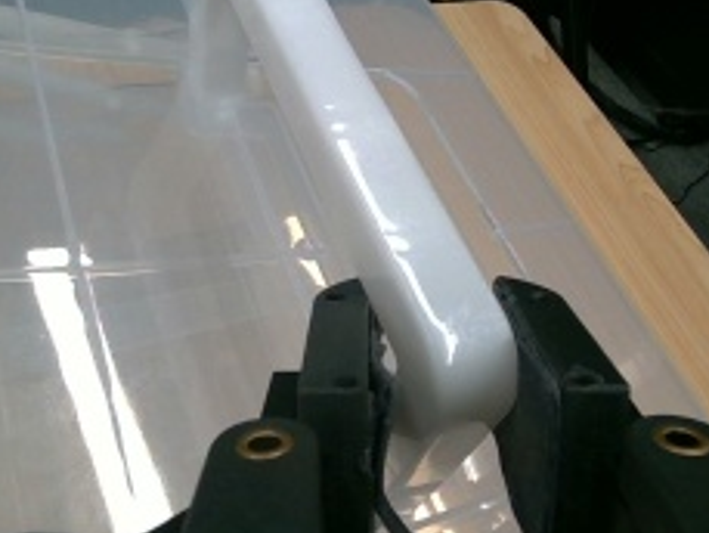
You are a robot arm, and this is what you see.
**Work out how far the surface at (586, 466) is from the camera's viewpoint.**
About 74 millimeters from the camera.

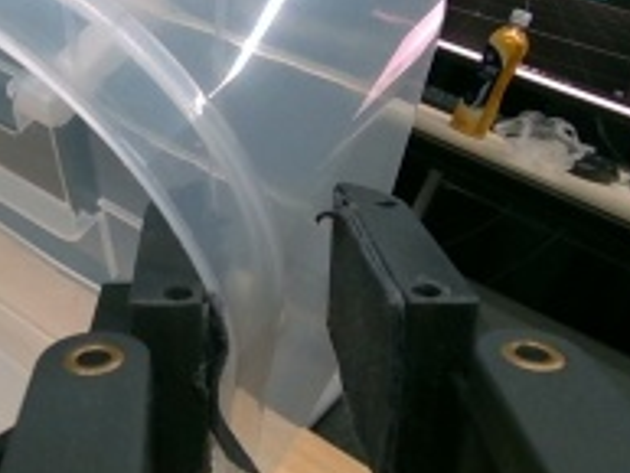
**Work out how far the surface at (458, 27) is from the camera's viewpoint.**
About 1508 millimeters from the camera.

